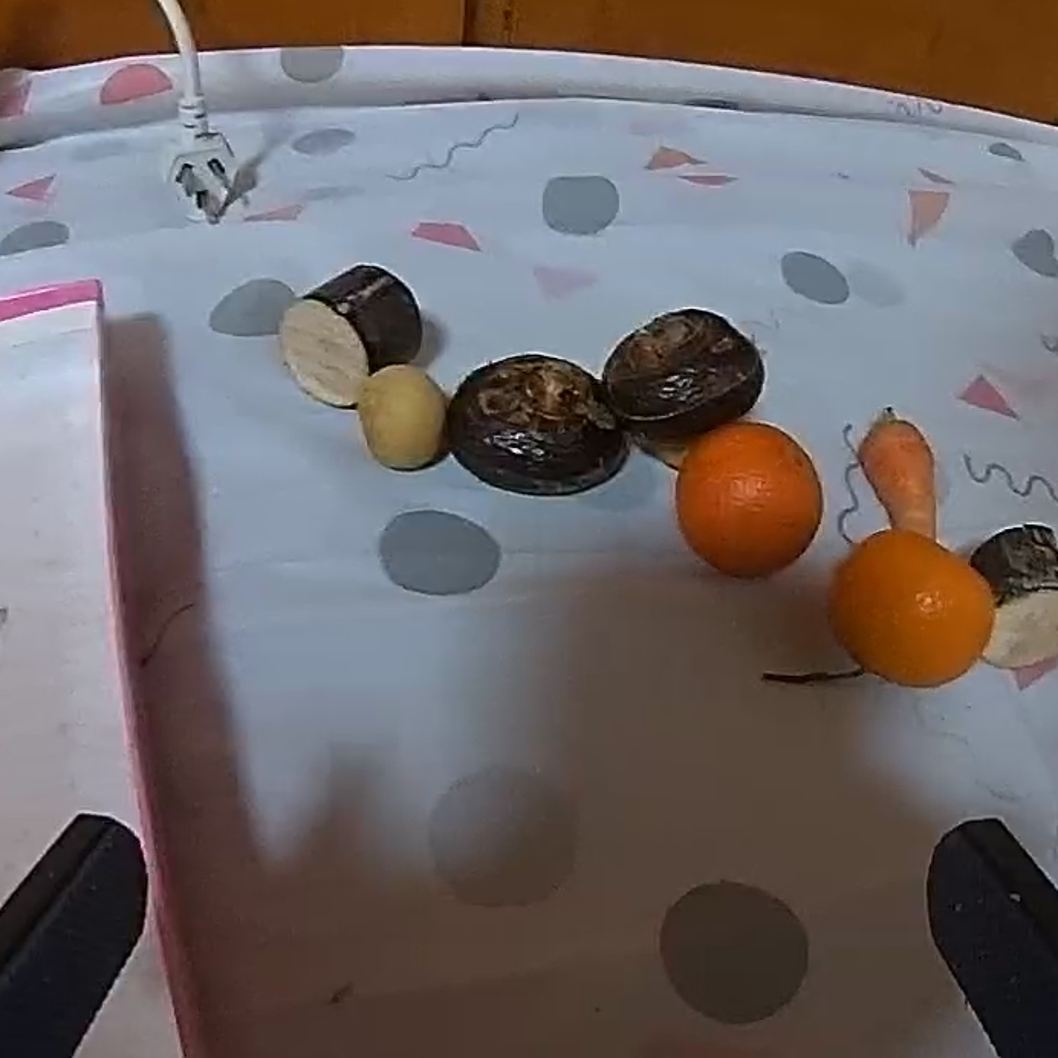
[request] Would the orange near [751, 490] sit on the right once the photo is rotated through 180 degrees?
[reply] No.
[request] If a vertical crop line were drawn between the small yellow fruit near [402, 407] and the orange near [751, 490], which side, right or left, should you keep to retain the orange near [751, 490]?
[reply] Right.
